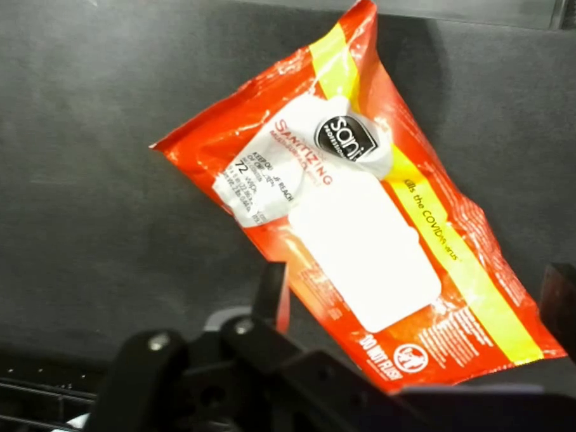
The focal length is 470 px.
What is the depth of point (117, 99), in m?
0.322
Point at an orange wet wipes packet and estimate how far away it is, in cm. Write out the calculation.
Location: (318, 278)
Edge pixels: (261, 73), (472, 378)
Span in the image = √((472 − 261)² + (378 − 73)²) = 371 px
True span ≈ 26.4 cm
Distance from the camera = focal length × true span / span in the image = 470 × 26.4 / 371 = 33.4 cm
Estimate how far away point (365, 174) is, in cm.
29.3
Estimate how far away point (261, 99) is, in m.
0.277
